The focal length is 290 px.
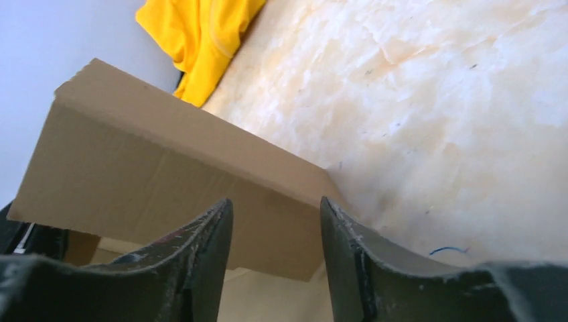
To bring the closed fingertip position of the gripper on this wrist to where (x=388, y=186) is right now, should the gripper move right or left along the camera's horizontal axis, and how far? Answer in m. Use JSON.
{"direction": "right", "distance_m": 0.073}

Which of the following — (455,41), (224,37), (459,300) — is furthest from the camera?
(224,37)

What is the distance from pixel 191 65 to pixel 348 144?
513 millimetres

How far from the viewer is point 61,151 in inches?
4.94

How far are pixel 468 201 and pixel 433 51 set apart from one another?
0.108 metres

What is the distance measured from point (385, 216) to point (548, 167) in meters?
0.085

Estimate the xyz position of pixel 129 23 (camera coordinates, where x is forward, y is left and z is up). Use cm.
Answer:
(65.8, 35.5, 31.9)

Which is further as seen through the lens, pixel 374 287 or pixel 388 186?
pixel 388 186

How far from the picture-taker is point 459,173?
0.516 feet

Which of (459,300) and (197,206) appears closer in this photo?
(459,300)

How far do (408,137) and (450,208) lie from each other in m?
0.055

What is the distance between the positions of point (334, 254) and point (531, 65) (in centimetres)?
14.0

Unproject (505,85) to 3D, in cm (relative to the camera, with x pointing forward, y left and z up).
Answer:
(15.2, -11.8, 4.1)

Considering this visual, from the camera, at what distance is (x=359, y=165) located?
0.718ft

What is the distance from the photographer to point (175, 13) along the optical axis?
2.073 ft

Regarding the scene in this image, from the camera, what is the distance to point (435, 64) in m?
0.193

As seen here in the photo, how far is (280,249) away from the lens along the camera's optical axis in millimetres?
191

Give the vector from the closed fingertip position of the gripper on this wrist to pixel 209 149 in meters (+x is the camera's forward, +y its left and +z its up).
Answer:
(0.006, 0.036, 0.028)

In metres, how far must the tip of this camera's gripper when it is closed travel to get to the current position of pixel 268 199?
0.020

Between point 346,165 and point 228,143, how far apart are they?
3.97 inches

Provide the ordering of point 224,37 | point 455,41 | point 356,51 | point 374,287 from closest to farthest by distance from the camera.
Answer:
point 374,287
point 455,41
point 356,51
point 224,37

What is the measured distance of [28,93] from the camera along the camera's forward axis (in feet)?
2.096

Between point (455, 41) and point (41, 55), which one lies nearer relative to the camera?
point (455, 41)

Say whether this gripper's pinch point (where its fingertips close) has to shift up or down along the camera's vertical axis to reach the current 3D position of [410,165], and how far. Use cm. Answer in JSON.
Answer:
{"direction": "up", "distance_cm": 1.9}

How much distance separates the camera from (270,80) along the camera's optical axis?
1.327 feet

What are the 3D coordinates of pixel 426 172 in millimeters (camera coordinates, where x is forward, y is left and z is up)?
(173, -85, -5)

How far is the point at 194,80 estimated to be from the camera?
24.38 inches
